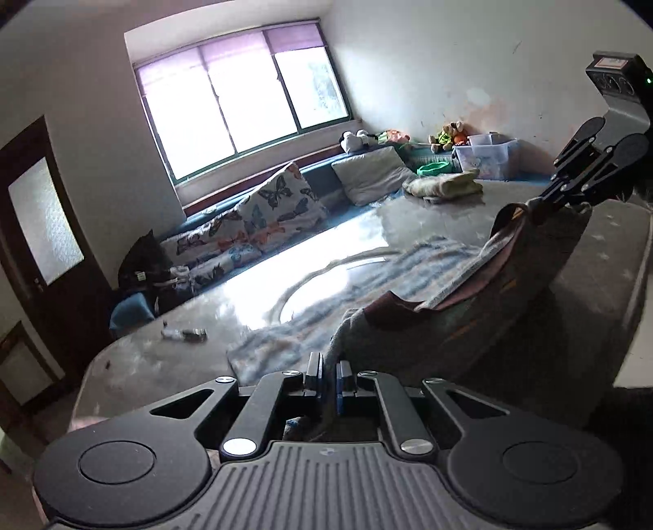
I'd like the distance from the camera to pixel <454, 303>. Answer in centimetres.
17.5 cm.
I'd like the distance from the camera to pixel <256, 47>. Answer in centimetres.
229.3 cm.
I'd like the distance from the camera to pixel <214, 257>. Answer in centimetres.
181.7 cm.
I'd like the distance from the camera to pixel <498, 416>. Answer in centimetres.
7.1 cm.
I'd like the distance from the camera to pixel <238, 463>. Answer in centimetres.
5.3 cm.
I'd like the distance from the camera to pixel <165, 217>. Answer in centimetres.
188.2 cm.
